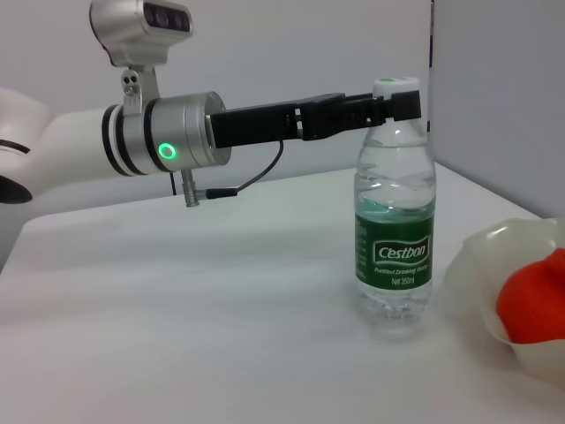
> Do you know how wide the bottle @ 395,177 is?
approximately 5.5 centimetres
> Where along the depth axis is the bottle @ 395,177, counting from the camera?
approximately 37.4 centimetres
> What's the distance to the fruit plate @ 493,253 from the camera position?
approximately 45.9 centimetres
